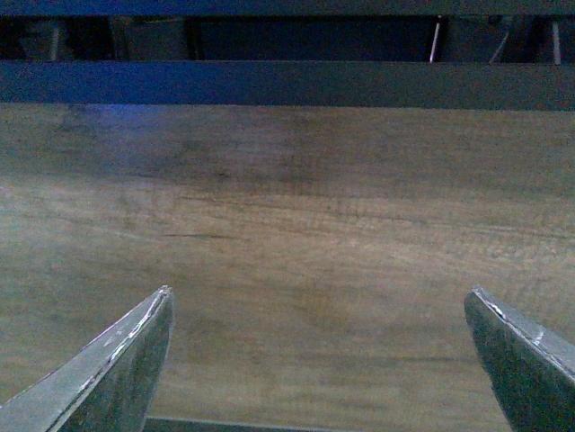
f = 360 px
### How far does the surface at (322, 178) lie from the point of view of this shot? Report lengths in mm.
About 265mm.

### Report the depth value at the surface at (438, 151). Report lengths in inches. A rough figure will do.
Maybe 10in.

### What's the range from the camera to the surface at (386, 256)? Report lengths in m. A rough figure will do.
Its depth is about 0.28m.

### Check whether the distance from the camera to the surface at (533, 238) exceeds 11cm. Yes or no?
Yes

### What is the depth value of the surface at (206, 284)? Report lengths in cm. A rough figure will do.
Estimated at 31cm.

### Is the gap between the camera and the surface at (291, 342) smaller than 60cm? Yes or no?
Yes

